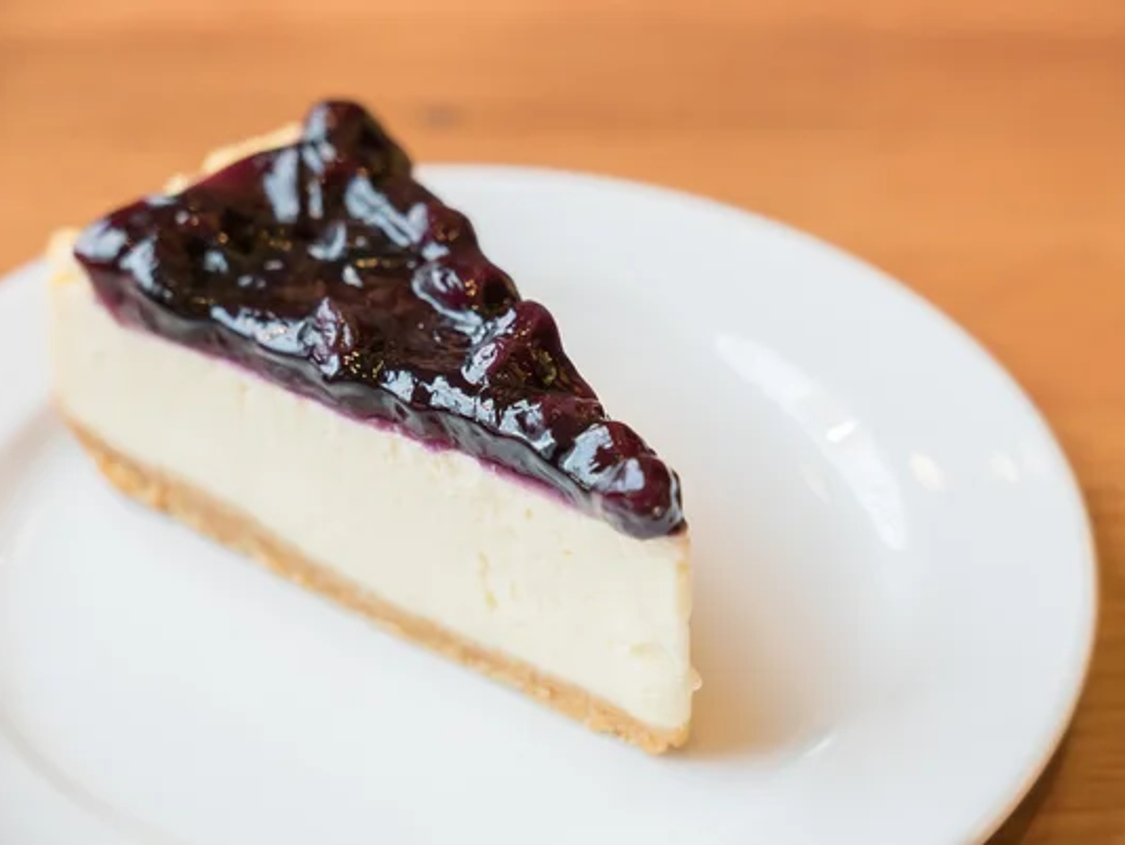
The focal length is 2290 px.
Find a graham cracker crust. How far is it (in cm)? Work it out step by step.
Pixel: (357, 597)
Endpoints: (66, 420), (668, 749)
Apparent size = √((668 - 66)² + (749 - 420)²) = 686 px
Actual size ≈ 10.2 cm
Distance from the camera = focal length · actual size / apparent size = 2290 · 10.2 / 686 = 34.0 cm
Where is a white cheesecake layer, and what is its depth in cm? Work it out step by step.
Pixel: (392, 513)
Endpoints: (57, 342), (689, 671)
Apparent size = √((689 - 57)² + (671 - 342)²) = 713 px
Actual size ≈ 10.2 cm
Distance from the camera = focal length · actual size / apparent size = 2290 · 10.2 / 713 = 32.8 cm
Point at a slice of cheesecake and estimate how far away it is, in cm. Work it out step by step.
Pixel: (380, 418)
Endpoints: (121, 209), (689, 671)
Apparent size = √((689 - 121)² + (671 - 209)²) = 732 px
Actual size ≈ 10.5 cm
Distance from the camera = focal length · actual size / apparent size = 2290 · 10.5 / 732 = 32.8 cm
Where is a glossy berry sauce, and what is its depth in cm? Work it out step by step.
Pixel: (376, 312)
Endpoints: (148, 199), (679, 489)
Apparent size = √((679 - 148)² + (489 - 199)²) = 605 px
Actual size ≈ 8.7 cm
Distance from the camera = focal length · actual size / apparent size = 2290 · 8.7 / 605 = 32.9 cm
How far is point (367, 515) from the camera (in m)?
0.333
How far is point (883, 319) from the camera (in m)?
0.364
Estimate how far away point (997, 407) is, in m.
0.343
